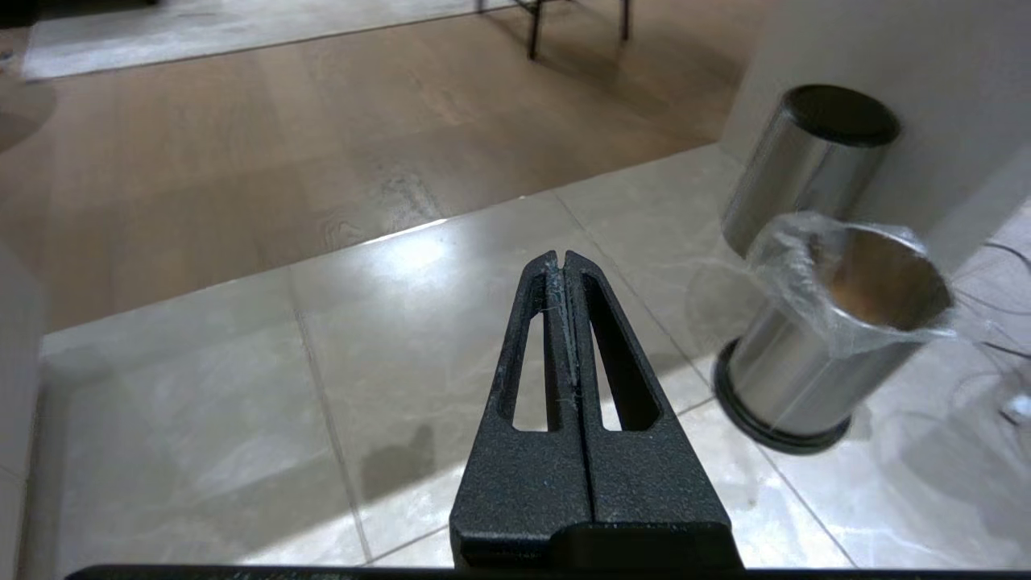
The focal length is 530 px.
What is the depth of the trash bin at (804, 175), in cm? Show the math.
True size ≈ 20.5 cm
Endpoints: (757, 146), (851, 205)
Apparent size = √((851 - 757)² + (205 - 146)²) = 111 px
Depth = focal length · true size / apparent size = 530 · 20.5 / 111 = 97.9 cm
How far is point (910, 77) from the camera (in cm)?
93.5
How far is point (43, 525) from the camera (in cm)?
73.7
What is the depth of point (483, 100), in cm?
155.8
